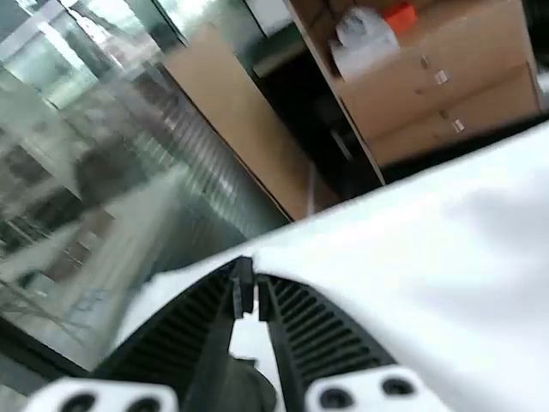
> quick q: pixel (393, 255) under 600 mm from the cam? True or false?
true
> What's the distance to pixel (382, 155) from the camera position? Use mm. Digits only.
1686
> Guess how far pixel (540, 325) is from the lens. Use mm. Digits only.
293
